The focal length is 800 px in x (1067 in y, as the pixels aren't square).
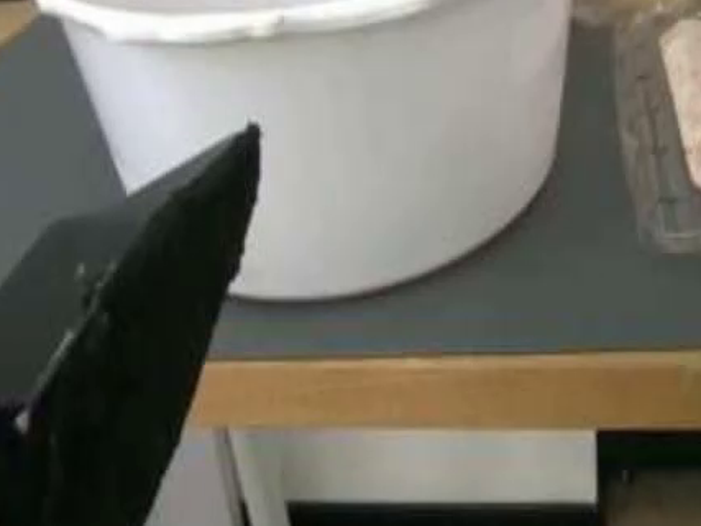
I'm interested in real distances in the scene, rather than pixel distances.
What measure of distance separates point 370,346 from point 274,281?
1.63 inches

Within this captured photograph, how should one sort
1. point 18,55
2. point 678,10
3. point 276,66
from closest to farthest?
point 276,66 → point 678,10 → point 18,55

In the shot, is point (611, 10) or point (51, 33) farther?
point (51, 33)

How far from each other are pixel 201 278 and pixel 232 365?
19.7cm

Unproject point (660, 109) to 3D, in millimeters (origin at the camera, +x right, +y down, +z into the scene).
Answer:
(151, -56, 366)

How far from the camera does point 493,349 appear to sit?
0.909 feet

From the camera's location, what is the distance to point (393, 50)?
10.00 inches

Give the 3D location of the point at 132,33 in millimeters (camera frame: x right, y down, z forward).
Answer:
(-66, -55, 264)

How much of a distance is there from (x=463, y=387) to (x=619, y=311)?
60 millimetres

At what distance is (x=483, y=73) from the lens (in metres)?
0.27

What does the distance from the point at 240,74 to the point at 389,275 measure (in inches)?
3.15

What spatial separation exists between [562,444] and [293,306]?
0.91 meters

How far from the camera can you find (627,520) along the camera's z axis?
1200mm

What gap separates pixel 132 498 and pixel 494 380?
0.19 m

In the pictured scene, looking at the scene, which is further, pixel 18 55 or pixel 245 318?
pixel 18 55

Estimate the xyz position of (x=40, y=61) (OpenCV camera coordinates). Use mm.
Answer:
(-193, -98, 549)

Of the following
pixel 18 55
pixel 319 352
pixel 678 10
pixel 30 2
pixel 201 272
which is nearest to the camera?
pixel 201 272

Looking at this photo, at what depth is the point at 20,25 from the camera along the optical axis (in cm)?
62.3

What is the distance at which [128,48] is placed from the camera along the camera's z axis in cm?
27.3

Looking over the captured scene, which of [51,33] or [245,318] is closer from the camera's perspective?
[245,318]

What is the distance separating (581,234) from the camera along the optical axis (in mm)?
313

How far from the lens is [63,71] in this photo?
0.53 meters

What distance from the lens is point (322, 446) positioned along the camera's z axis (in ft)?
4.09
